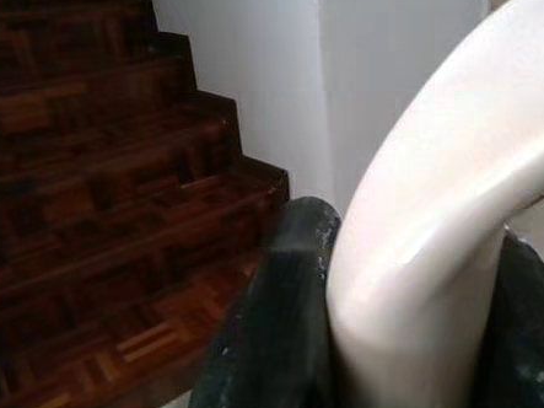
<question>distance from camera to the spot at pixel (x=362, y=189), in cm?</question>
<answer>Roughly 6.1 centimeters.</answer>
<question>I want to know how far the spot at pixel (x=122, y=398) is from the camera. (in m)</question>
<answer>About 0.922 meters from the camera.</answer>
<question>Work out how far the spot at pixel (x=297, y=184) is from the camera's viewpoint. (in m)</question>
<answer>I'd say 1.173 meters.</answer>
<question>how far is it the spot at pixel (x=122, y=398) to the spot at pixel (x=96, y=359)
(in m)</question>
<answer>Close to 0.111 meters.</answer>
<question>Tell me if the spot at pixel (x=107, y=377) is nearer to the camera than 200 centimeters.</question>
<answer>Yes.</answer>
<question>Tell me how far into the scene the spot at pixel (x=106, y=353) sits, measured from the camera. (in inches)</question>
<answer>39.6 inches.</answer>
